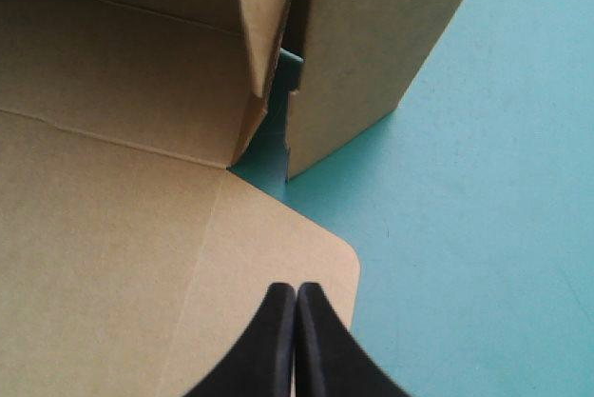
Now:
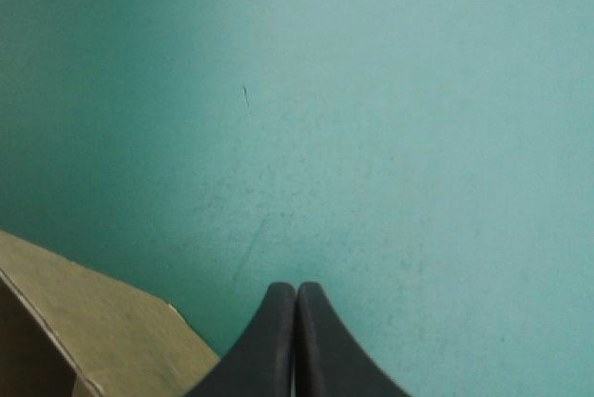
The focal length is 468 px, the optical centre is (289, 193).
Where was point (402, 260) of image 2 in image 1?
[477, 41]
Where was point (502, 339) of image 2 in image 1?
[556, 103]
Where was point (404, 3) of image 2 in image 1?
out of view
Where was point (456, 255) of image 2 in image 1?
[521, 42]
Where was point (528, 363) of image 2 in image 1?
[577, 121]
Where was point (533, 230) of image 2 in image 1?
[581, 33]
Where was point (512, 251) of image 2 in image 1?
[565, 45]
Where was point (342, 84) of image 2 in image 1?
out of view
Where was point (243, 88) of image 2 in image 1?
out of view
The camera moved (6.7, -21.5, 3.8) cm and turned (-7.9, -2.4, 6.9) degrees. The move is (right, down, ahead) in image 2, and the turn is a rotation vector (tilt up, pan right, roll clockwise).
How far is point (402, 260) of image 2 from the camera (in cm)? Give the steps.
Match in image 1: (477, 41)
Lens distortion: small
Without the rotation = (477, 41) rotated by (7.9, 2.4, -6.9) degrees = (487, -63)
Disparity in y = -63 - 260 = -323 px
Pixels from centre = -63 - 193 = -256 px
Depth = (focal length * move down - pixels from centre * move ahead) / disparity = (468 * (-21.5) - (-256) * 3.8) / (-323) = (-10062 - (-972.8)) / (-323) = -9089.2 / (-323) = 28.1 cm
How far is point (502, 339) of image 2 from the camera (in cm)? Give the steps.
Match in image 1: (556, 103)
Lens distortion: small
Without the rotation = (556, 103) rotated by (7.9, 2.4, -6.9) degrees = (577, -5)
Disparity in y = -5 - 339 = -344 px
Pixels from centre = -5 - 193 = -198 px
Depth = (focal length * move down - pixels from centre * move ahead) / disparity = (468 * (-21.5) - (-198) * 3.8) / (-344) = (-10062 - (-752.4)) / (-344) = -9309.6 / (-344) = 27.1 cm
